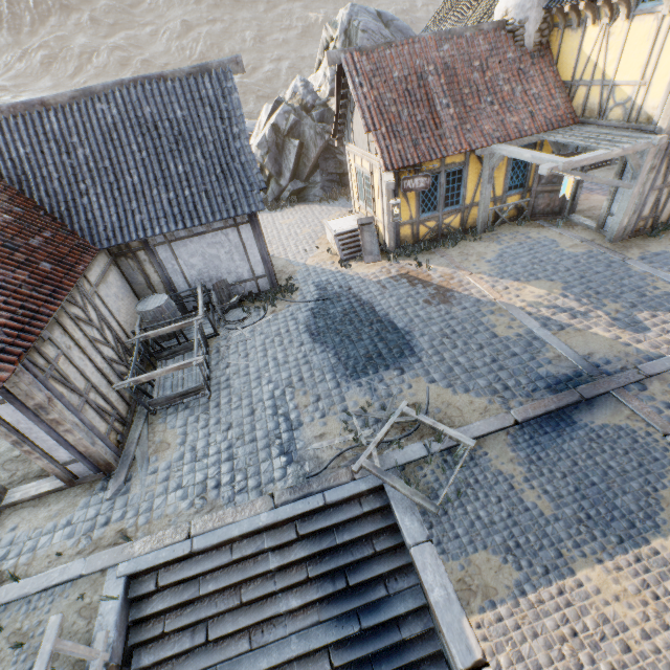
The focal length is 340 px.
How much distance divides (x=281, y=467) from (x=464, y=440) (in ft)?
11.1

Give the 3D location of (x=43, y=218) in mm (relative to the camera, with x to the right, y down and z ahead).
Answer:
(-6996, -2801, 8039)

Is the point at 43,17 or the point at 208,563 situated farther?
the point at 43,17

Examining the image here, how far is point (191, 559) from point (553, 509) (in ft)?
19.0

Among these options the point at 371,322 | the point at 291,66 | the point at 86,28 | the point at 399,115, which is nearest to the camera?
the point at 371,322

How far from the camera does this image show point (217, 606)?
5238 millimetres

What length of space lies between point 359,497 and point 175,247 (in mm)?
8305

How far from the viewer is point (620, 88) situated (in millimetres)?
9227

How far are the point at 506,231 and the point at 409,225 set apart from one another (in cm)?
359

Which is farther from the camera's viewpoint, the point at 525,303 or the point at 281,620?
the point at 525,303

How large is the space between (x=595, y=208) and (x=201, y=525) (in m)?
15.7

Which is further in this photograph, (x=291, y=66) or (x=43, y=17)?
(x=43, y=17)

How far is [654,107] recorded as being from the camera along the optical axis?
860 centimetres

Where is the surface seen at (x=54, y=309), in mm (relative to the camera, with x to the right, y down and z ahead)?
(-5114, -468, 6117)

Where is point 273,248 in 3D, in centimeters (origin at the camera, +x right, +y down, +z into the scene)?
(-257, -362, 1405)

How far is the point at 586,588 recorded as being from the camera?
4.35 metres

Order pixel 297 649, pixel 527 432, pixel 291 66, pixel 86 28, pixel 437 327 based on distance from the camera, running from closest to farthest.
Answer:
1. pixel 297 649
2. pixel 527 432
3. pixel 437 327
4. pixel 291 66
5. pixel 86 28

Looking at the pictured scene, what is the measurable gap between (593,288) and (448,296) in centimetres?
367

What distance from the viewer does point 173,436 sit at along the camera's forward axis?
727cm

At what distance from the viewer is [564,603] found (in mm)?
4273

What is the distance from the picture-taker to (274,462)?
252 inches

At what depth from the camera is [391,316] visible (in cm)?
930

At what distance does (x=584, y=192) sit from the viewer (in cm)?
1362
